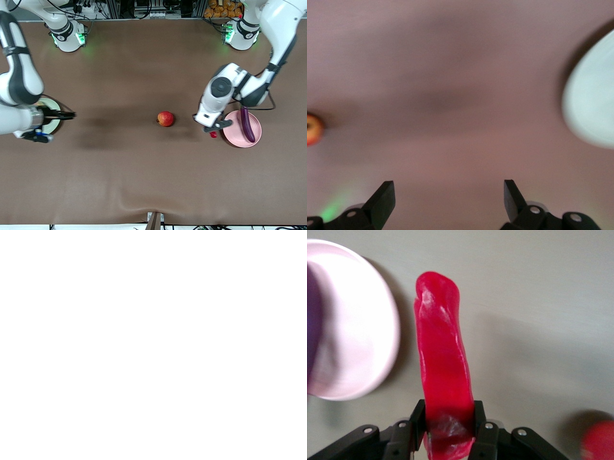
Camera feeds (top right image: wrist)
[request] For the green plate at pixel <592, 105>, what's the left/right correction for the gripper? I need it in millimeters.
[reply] 232 mm right
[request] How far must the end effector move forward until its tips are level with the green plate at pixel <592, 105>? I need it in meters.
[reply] 0.151 m
